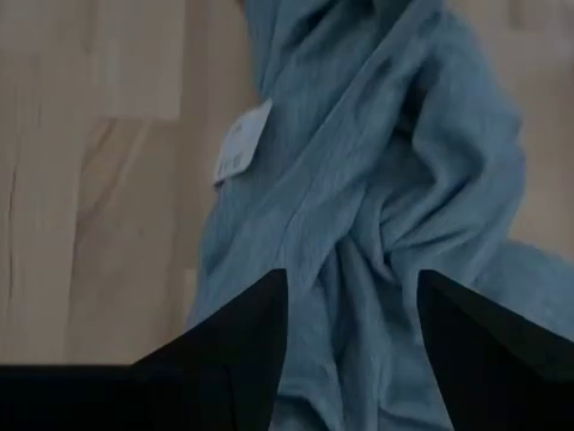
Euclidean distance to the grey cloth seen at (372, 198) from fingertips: 6.9 cm.
